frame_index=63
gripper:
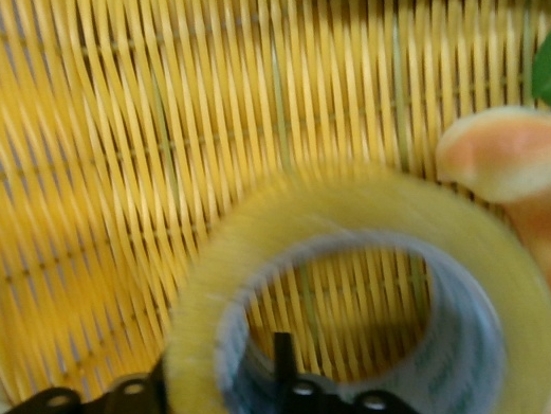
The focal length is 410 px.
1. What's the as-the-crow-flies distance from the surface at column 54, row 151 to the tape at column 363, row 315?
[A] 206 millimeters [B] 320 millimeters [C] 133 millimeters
[C]
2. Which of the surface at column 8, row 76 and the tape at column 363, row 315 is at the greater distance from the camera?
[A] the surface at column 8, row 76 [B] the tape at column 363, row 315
[B]
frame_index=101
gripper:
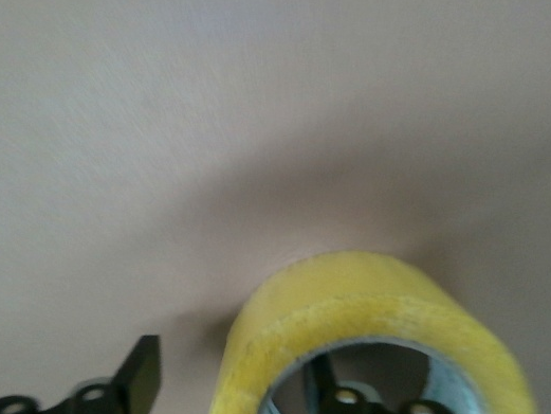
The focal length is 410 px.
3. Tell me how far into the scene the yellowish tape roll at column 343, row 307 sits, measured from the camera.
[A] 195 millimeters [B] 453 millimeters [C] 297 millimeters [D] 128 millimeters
[D]
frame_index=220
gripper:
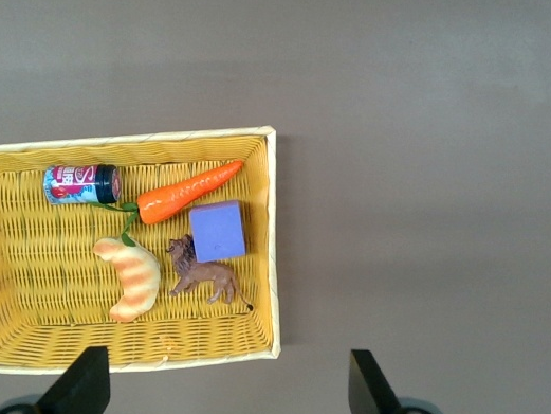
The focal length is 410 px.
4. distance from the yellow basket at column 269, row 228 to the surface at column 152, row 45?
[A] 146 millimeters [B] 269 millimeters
[B]
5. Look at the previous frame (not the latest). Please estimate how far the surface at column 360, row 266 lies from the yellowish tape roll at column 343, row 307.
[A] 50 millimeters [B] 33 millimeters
[B]
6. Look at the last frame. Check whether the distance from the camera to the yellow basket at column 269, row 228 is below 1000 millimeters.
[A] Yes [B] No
[A]
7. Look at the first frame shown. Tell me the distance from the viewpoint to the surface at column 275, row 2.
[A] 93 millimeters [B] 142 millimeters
[B]
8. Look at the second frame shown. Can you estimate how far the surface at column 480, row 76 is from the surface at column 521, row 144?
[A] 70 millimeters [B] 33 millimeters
[B]
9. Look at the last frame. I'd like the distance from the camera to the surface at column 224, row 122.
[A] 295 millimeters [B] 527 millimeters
[B]
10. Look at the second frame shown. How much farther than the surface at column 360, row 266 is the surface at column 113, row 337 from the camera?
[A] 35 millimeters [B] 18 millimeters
[A]
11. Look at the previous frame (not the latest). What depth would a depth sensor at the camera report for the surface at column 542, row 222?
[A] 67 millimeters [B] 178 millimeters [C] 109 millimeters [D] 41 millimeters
[B]
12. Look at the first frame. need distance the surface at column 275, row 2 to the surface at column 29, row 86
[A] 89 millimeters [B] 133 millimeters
[A]
